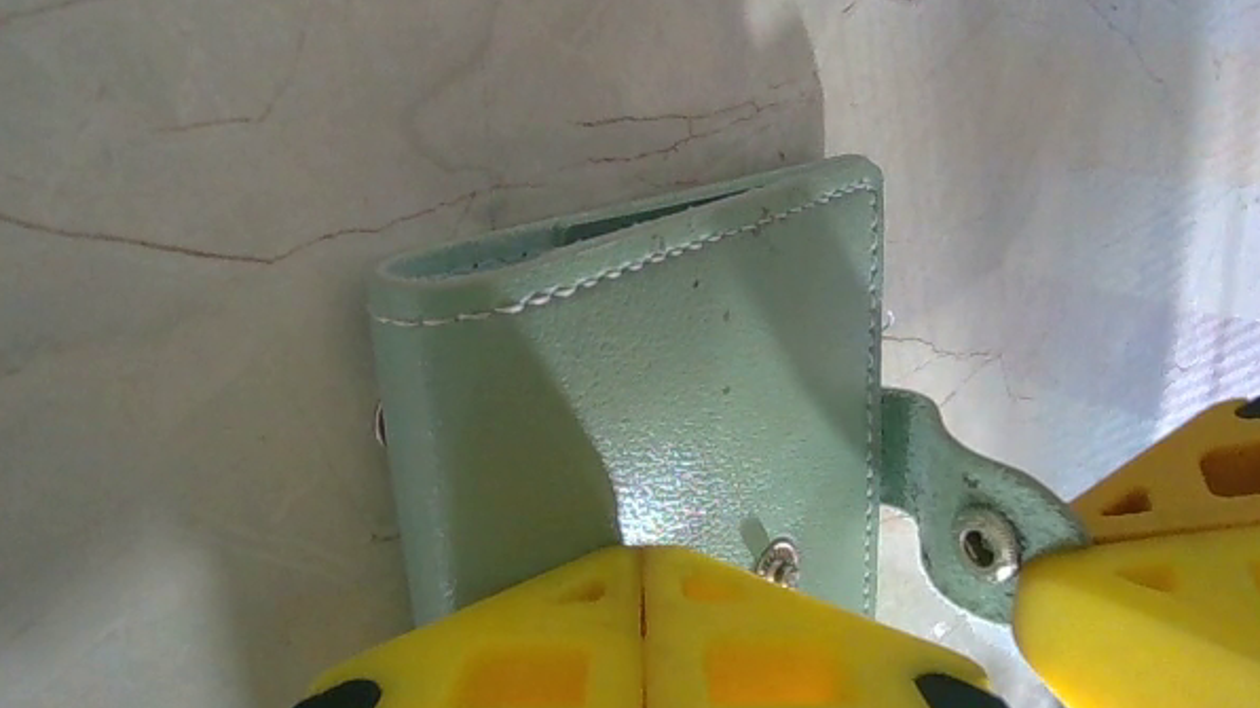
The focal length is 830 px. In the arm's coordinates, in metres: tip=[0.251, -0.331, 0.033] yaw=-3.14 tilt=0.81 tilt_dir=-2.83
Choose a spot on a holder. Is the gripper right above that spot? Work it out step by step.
Holder: at (647, 381)
Going straight down, the gripper lands at: (557, 543)
Offset right in the image ≈ 0.001 m
Offset up in the image ≈ 0.024 m
Image right, in the arm's axes = (cos(yaw), sin(yaw)) = (cos(-3.14), sin(-3.14)) = (-1.000, -0.002)
Image up, in the arm's axes = (-sin(yaw), cos(yaw)) = (0.002, -1.000)
Move = offset right * image right + offset up * image up = 0.001 * (-1.000, -0.002) + 0.024 * (0.002, -1.000) = (-0.001, -0.024) m
New position = tip + move = (0.251, -0.331) + (-0.001, -0.024) = (0.250, -0.355) m
Distance to move = sqrt((-0.001)^2 + (-0.024)^2) = 0.024 m
Lined up (within 0.02 m)? 0.024 >= 0.02, so no
